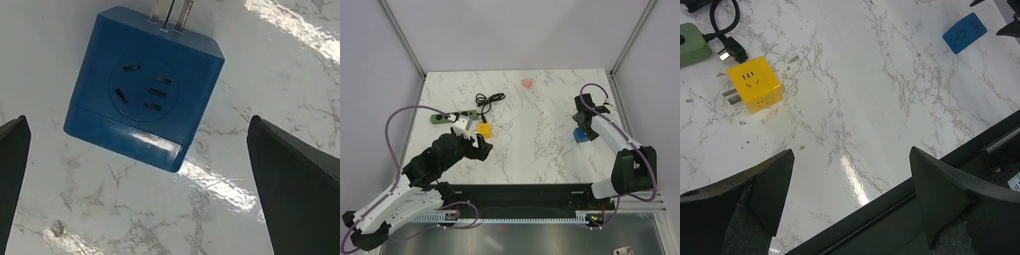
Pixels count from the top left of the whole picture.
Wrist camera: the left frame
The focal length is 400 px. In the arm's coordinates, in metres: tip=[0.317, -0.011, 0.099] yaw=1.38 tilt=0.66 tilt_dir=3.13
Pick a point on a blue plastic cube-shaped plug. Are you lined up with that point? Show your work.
Blue plastic cube-shaped plug: pixel (144, 88)
Where the gripper would land if it went straight down: (146, 106)
Gap right in the image ≈ -0.001 m
Gap up in the image ≈ 0.008 m
Image right, in the arm's axes = (cos(yaw), sin(yaw)) = (cos(1.38), sin(1.38)) = (0.190, 0.982)
Image up, in the arm's axes = (-sin(yaw), cos(yaw)) = (-0.982, 0.190)
Move = gap right · image right + gap up · image up = -0.001 · (0.190, 0.982) + 0.008 · (-0.982, 0.190) = (-0.008, 0.001) m
Goal = tip + move = (0.317, -0.011) + (-0.008, 0.001) = (0.309, -0.010) m
Distance to move = √((-0.008)² + 0.001²) = 0.008 m
Lined up (within 0.02 m)? 0.008 < 0.02, so yes
